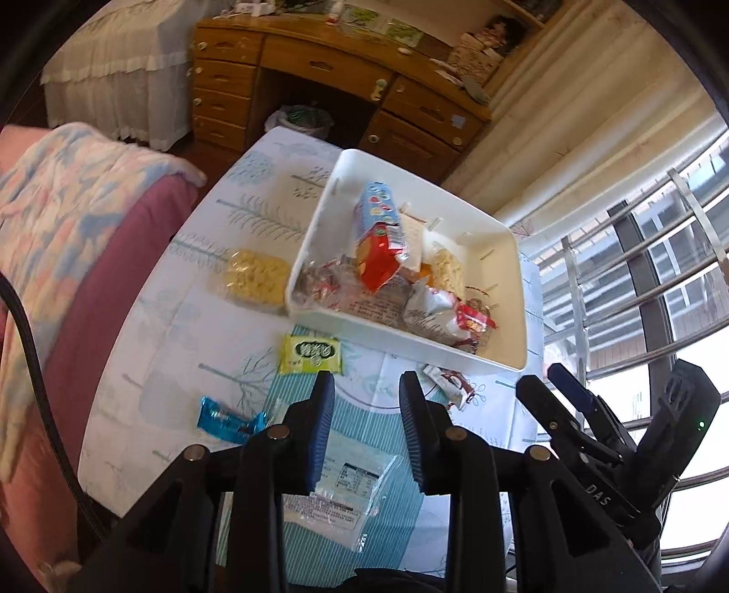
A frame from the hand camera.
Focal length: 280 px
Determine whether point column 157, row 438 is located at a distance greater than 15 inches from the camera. no
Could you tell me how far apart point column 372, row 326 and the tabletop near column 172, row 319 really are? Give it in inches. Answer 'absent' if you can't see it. roughly 9.1 inches
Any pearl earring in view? no
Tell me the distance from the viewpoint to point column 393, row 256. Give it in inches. About 11.5 inches.
